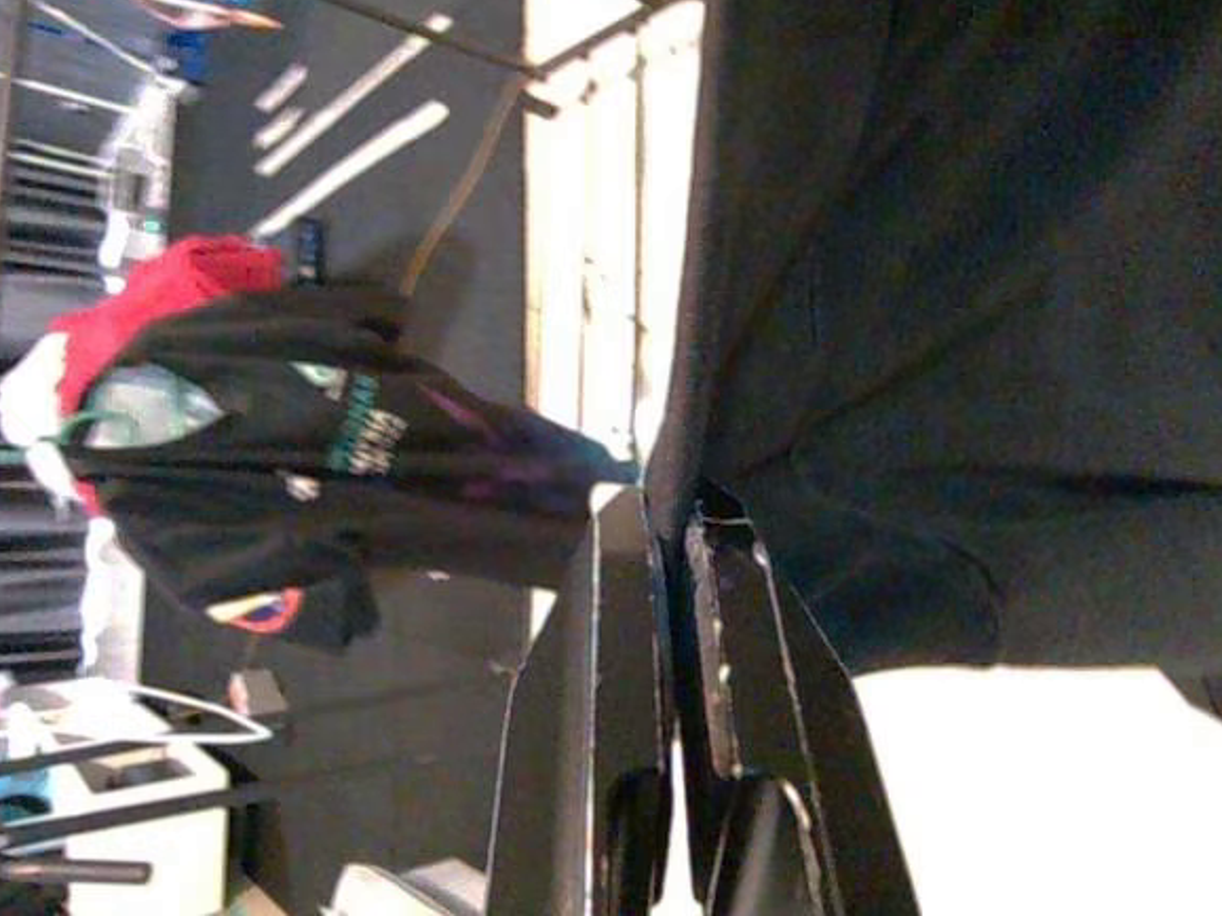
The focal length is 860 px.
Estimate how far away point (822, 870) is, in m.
0.061
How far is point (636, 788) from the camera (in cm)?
6.5
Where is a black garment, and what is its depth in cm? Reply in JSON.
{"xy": [347, 456], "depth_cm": 89.8}
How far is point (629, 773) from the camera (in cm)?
6.5
